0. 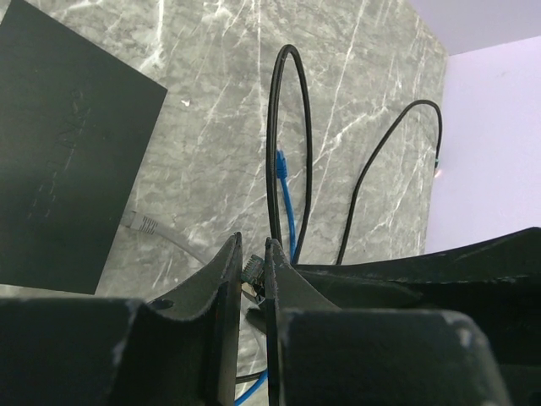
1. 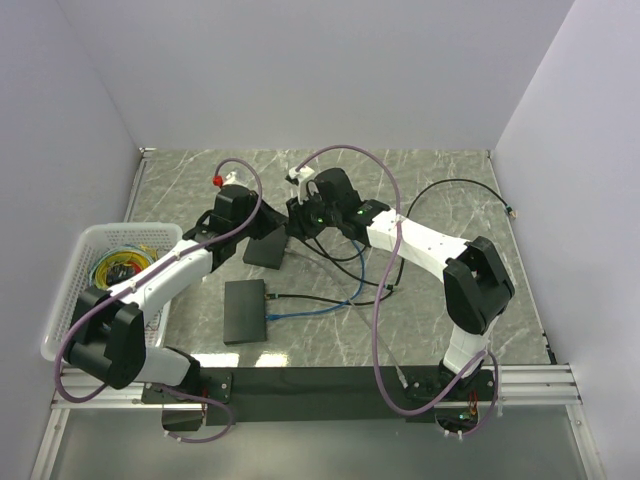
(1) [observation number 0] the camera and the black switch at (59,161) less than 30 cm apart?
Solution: Yes
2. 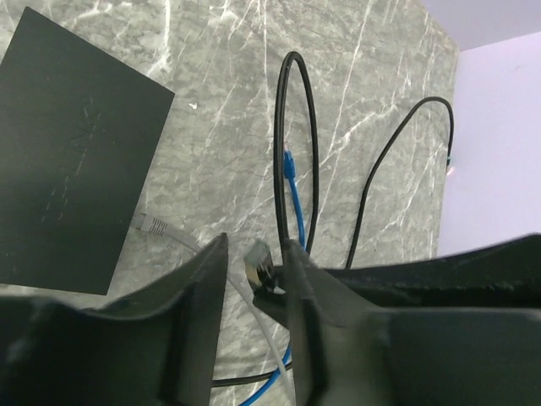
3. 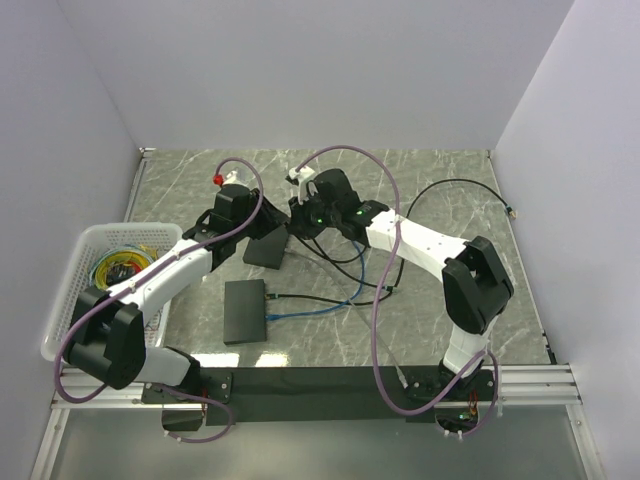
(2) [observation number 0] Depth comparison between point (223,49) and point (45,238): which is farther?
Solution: Point (223,49)
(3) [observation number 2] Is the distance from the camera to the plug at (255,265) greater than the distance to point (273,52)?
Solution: No
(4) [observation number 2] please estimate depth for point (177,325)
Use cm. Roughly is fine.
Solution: Roughly 6 cm
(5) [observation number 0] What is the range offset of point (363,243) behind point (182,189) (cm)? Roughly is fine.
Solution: Roughly 23 cm
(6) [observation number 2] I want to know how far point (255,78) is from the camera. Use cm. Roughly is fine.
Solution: Roughly 34 cm
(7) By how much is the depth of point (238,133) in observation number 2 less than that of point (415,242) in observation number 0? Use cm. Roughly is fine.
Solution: 34 cm
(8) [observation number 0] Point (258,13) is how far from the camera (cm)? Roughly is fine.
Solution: Roughly 34 cm
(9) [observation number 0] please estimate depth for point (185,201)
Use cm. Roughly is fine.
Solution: Roughly 30 cm
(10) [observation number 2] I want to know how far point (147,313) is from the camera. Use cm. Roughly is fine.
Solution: Roughly 7 cm
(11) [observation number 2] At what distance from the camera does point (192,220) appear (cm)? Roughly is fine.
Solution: Roughly 30 cm
